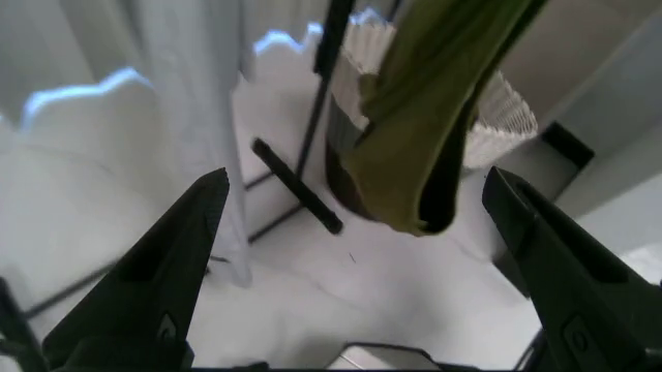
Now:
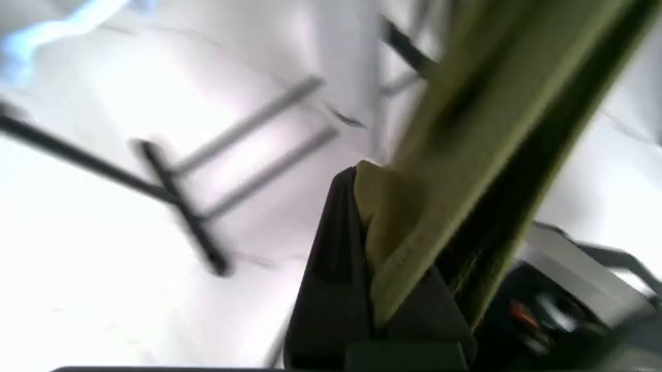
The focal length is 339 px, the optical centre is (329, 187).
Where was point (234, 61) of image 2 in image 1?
[120, 186]
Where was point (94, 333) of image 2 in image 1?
out of view
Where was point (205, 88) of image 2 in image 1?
[82, 213]
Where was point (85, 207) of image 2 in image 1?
out of view
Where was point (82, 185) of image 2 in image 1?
out of view
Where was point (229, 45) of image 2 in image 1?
[117, 171]
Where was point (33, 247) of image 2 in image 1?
out of view
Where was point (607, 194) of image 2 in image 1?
[462, 307]
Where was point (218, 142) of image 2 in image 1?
[91, 273]
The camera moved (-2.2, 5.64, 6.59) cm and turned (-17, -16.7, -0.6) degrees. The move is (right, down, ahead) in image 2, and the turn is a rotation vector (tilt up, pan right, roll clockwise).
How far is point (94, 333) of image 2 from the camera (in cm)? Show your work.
Match in image 1: out of view, so can't triangulate
Depth ≈ 75.6 cm
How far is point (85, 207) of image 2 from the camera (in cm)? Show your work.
Match in image 1: out of view, so can't triangulate
Depth ≈ 83.7 cm
